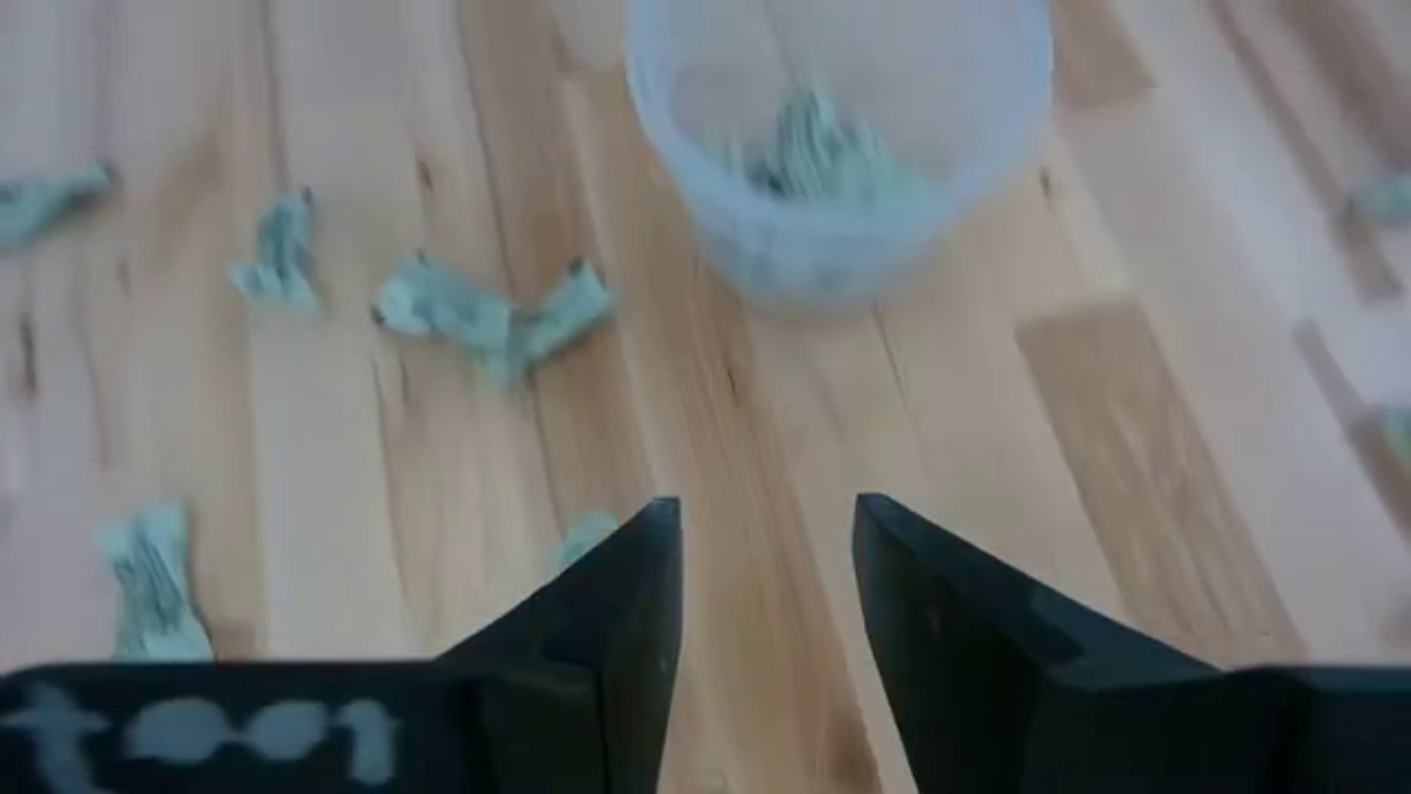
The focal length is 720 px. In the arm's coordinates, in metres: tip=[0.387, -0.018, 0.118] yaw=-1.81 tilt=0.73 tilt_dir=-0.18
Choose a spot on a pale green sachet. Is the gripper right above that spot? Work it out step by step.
Pale green sachet: at (164, 636)
Spot straight below the gripper: (766, 608)
Gap right in the picture ≈ -0.186 m
Gap up in the picture ≈ -0.008 m
Picture right, in the arm's axes = (cos(yaw), sin(yaw)) = (cos(-1.81), sin(-1.81)) = (-0.237, -0.972)
Picture up, in the arm's axes = (-sin(yaw), cos(yaw)) = (0.972, -0.237)
Move = gap right · picture right + gap up · picture up = -0.186 · (-0.237, -0.972) + (-0.008) · (0.972, -0.237) = (0.036, 0.183) m
New position = tip + move = (0.387, -0.018) + (0.036, 0.183) = (0.423, 0.165) m
Length of the move = √(0.036² + 0.183²) = 0.187 m
Lined up (within 0.02 m)? 0.187 ≥ 0.02, so no
